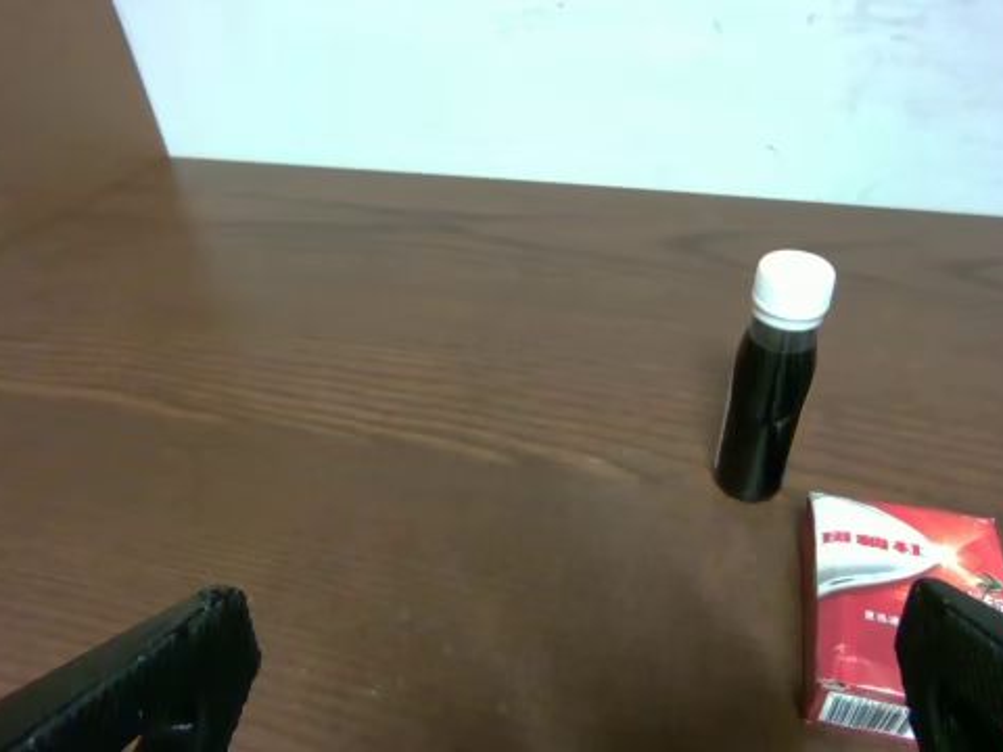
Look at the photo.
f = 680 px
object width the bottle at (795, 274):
3 centimeters
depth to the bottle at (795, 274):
25 centimeters
